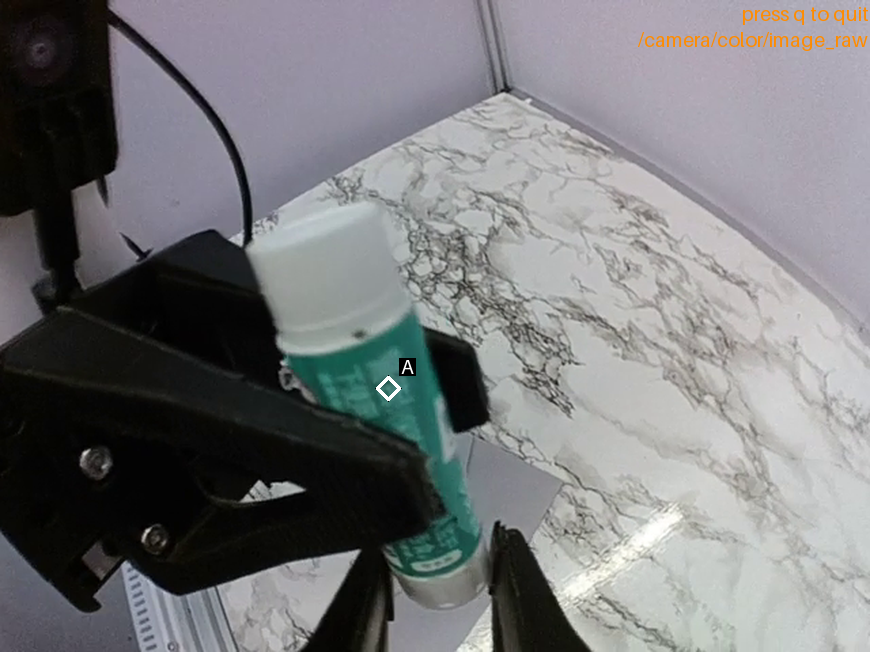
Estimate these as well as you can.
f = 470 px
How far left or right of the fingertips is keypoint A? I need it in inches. left by 0.2
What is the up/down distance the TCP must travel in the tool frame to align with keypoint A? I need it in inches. up by 2.2
